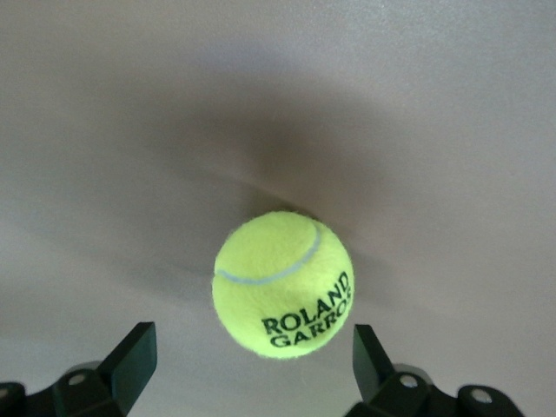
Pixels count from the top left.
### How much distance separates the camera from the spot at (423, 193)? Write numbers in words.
Seventeen centimetres

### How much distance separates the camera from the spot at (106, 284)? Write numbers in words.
Twenty-two centimetres

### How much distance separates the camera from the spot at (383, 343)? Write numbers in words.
Twenty-two centimetres

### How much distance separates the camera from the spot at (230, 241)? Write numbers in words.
Fifteen centimetres

